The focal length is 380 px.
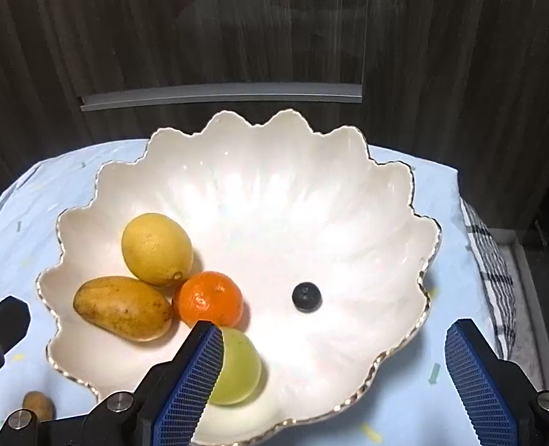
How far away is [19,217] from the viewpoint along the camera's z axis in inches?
15.05

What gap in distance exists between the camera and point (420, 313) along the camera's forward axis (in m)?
0.189

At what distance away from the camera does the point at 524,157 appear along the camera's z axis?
63.0cm

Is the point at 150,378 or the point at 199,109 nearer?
the point at 150,378

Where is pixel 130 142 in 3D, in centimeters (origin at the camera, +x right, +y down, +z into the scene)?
(-18.9, -10.2, 45.9)

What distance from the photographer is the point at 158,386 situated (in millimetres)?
84

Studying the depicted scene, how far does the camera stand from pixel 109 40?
602 mm

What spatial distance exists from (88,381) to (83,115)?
703mm

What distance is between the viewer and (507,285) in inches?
10.64

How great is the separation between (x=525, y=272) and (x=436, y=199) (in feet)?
1.966

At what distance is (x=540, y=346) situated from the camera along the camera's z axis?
61.6 cm

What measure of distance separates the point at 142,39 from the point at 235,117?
1.296 ft

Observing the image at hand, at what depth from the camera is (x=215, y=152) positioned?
35.0cm

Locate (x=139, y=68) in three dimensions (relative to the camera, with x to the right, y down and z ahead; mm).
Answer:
(-262, -285, 642)

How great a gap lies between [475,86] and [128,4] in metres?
0.616

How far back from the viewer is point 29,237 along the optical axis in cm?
36.0

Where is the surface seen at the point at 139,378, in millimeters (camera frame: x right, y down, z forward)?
(-96, 105, 236)

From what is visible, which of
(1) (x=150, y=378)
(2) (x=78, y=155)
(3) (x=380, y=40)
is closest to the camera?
(1) (x=150, y=378)

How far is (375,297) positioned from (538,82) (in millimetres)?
549

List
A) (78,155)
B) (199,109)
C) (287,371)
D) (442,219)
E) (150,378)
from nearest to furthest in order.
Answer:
(150,378)
(287,371)
(442,219)
(78,155)
(199,109)

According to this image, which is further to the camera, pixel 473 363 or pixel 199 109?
pixel 199 109

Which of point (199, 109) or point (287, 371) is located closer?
point (287, 371)

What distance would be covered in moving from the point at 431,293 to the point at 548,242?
0.562 m
